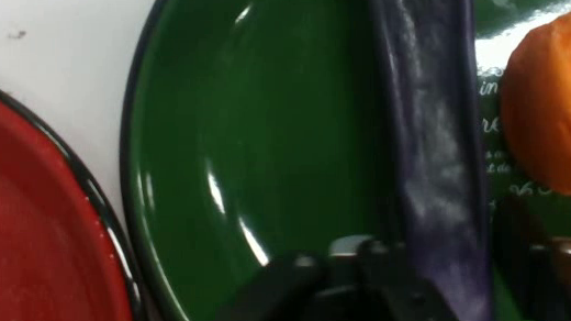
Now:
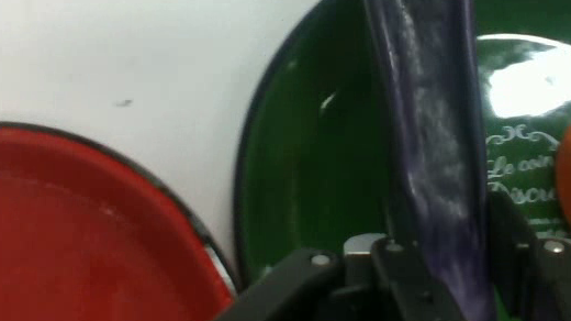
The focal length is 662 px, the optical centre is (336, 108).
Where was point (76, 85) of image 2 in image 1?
out of view
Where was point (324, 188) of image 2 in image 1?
[237, 119]
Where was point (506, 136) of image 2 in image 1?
hidden
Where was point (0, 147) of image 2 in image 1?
out of view
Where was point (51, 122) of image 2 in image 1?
out of view
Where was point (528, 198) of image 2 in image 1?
hidden
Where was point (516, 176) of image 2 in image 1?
hidden
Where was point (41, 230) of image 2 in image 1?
out of view
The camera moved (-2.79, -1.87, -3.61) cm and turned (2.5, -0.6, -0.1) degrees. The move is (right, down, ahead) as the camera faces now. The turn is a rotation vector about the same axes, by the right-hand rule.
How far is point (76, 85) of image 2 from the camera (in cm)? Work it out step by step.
Match in image 1: out of view, so can't triangulate
Depth ~ 30.2 cm
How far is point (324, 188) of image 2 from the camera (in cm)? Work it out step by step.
Match in image 1: (237, 119)
Lens distortion: small
With the camera's turn undone = (237, 119) rotated by (-2.5, 0.6, 0.1) degrees = (244, 148)
Disparity in x = 244 - 324 = -80 px
Pixels from centre = 244 - 336 = -92 px
Depth = (focal length * move right - pixels from centre * move ahead) / disparity = (662 * (-2.79) - (-92) * (-3.61)) / (-80) = (-1846.98 - 332.12) / (-80) = -2179.1 / (-80) = 27.2 cm
